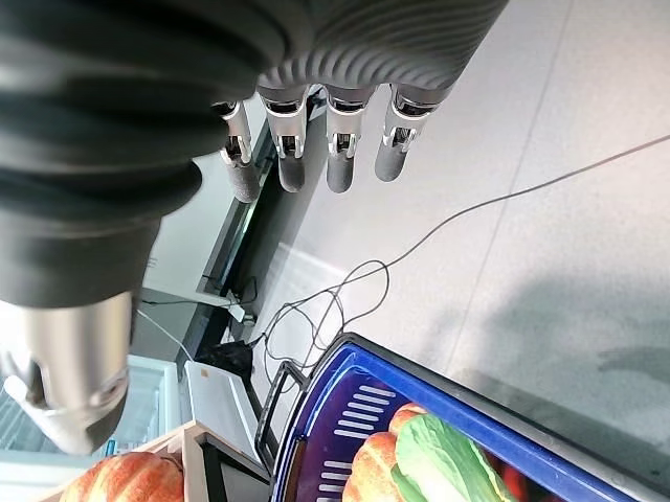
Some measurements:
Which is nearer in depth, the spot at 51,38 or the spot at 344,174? the spot at 51,38
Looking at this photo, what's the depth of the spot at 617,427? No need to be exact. 0.51 m
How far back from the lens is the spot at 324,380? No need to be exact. 0.48 m
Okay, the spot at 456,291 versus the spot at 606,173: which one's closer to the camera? the spot at 606,173
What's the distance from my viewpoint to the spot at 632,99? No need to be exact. 0.61 m
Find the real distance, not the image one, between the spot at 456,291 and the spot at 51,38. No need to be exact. 0.85 m
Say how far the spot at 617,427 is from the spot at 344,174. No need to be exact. 0.63 m
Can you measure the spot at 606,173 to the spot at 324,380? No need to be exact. 0.64 m
